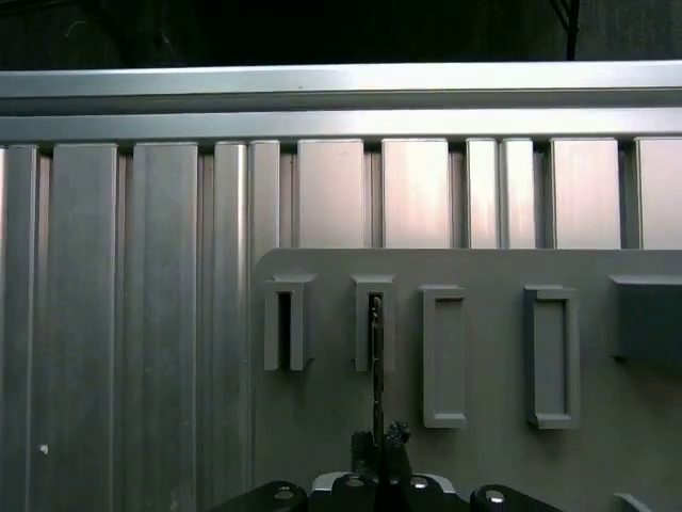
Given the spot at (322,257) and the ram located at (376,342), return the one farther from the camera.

spot at (322,257)

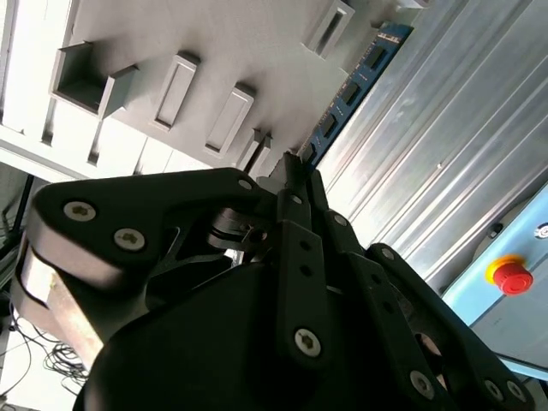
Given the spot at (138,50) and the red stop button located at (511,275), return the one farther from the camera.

red stop button located at (511,275)

